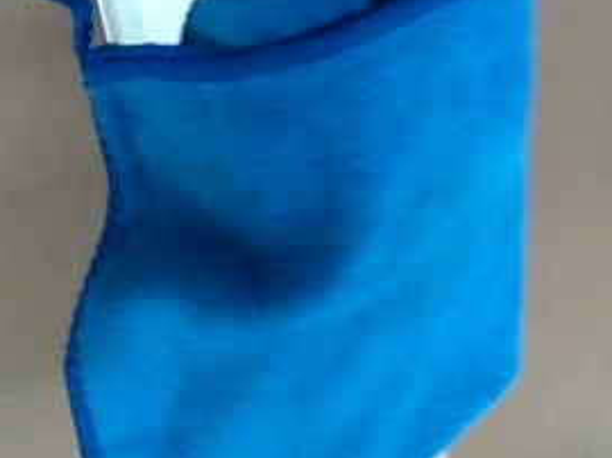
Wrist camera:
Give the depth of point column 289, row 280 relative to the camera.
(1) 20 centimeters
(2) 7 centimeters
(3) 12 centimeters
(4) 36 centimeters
(1) 20 centimeters
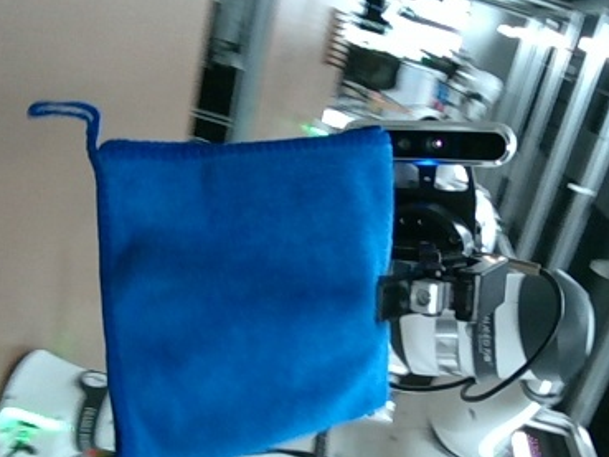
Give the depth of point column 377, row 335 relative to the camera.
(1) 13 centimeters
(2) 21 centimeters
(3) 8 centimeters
(2) 21 centimeters
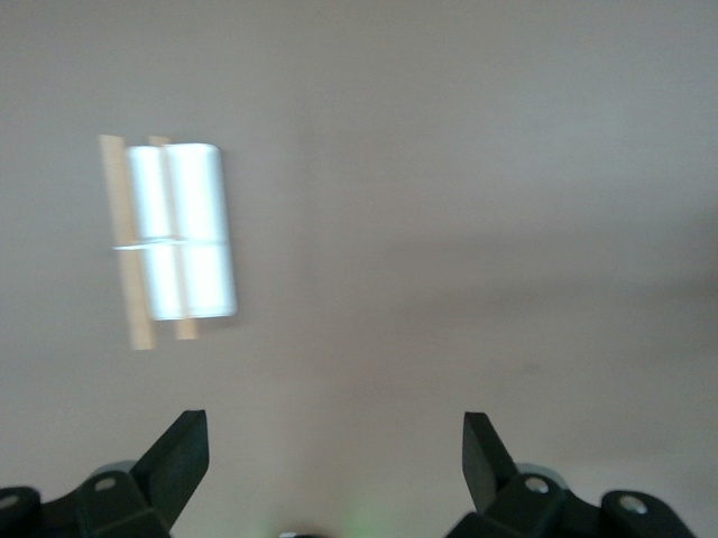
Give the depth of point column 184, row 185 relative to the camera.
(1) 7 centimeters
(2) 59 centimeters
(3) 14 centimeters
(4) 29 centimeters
(2) 59 centimeters
